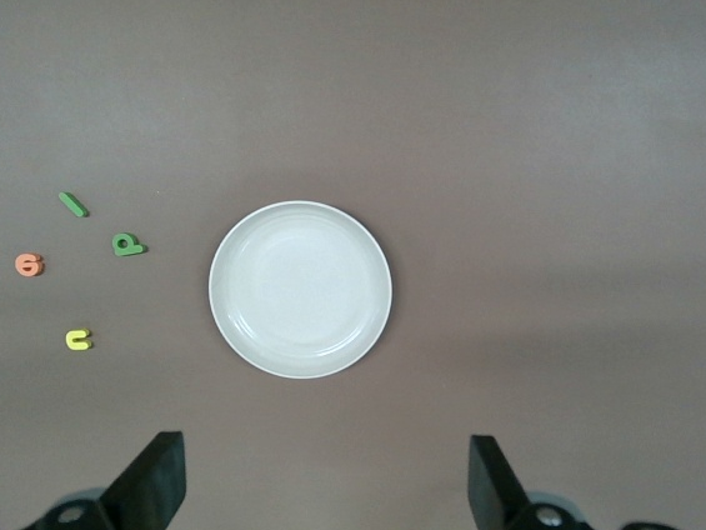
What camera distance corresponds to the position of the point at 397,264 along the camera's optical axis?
1.778 ft

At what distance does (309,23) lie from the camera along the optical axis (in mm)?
500

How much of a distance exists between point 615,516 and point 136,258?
659mm

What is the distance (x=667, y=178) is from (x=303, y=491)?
55.9cm

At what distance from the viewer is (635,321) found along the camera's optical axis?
54.8cm

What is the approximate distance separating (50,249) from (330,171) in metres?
0.33

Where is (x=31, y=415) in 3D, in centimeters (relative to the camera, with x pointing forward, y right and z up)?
(58.5, -38.8, -18.2)

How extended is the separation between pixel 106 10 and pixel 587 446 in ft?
2.39

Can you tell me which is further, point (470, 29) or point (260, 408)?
point (260, 408)

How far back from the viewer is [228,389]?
0.57 metres

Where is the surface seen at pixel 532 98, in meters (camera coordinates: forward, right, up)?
(0.508, 0.191, 0.177)

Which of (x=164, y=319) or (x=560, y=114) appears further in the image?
(x=164, y=319)

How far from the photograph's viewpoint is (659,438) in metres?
0.57

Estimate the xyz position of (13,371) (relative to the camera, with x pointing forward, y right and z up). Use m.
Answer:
(0.576, -0.403, -0.127)

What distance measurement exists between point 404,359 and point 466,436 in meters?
0.12

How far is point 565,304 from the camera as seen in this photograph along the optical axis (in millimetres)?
546

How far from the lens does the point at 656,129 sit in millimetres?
510

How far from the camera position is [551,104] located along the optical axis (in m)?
0.51

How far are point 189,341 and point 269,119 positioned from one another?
0.881ft

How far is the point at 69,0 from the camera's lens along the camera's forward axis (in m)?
0.50
